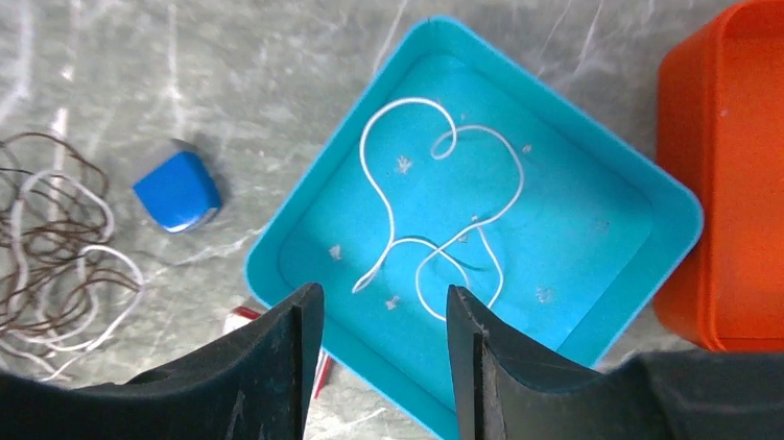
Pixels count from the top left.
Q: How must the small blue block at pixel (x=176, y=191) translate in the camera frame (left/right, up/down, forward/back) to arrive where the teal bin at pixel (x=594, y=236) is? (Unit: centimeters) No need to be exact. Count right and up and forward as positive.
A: (+26, -3, +0)
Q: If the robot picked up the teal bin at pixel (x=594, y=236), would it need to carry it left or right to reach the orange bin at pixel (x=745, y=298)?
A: right
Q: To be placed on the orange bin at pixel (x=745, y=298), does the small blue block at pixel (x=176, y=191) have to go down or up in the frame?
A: down
